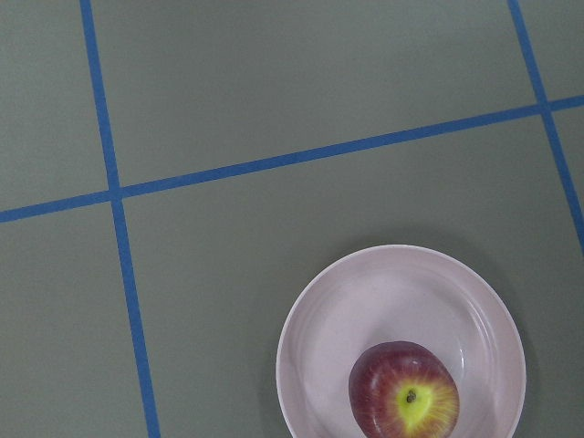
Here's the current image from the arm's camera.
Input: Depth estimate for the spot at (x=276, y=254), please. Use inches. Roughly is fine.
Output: ~15 in
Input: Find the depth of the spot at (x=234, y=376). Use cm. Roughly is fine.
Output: ~36 cm
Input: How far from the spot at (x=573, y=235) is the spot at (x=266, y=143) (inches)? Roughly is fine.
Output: ~11 in
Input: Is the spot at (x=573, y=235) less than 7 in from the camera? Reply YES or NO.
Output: NO
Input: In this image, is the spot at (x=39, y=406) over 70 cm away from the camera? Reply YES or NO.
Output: NO
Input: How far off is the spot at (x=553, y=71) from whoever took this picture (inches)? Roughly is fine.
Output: ~16 in
